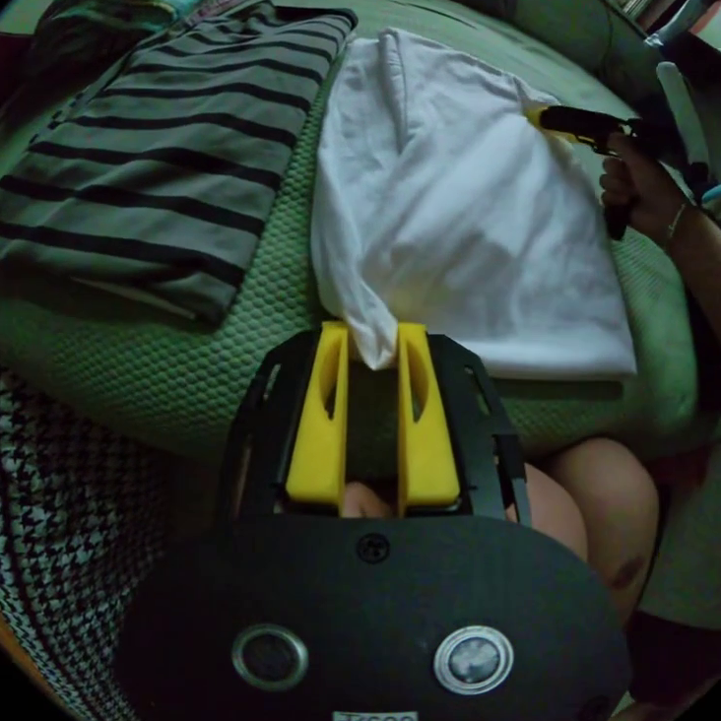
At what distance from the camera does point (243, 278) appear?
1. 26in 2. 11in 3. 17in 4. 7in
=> 4.
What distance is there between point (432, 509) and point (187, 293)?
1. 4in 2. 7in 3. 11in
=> 2.
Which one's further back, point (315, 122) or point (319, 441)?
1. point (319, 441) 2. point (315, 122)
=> 2.
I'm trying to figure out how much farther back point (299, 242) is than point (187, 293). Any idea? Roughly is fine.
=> 1in
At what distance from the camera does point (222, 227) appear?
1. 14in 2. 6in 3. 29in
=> 2.
